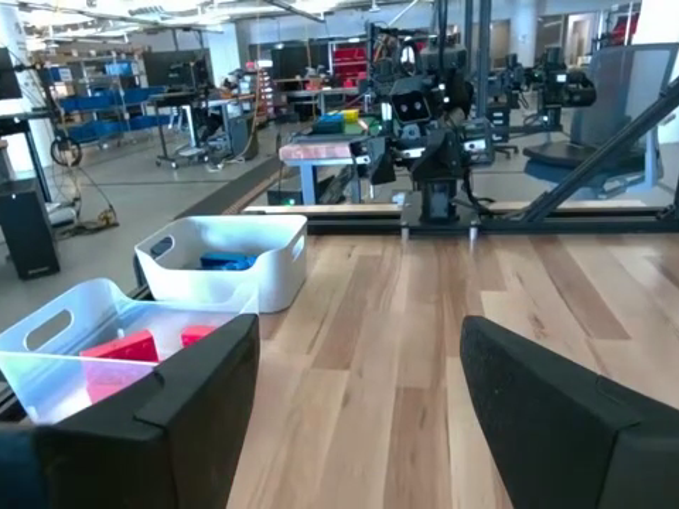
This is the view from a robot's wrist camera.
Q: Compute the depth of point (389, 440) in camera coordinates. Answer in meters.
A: 0.340
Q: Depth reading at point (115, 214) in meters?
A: 3.957
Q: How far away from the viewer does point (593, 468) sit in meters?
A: 0.066
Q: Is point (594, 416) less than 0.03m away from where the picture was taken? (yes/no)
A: No.
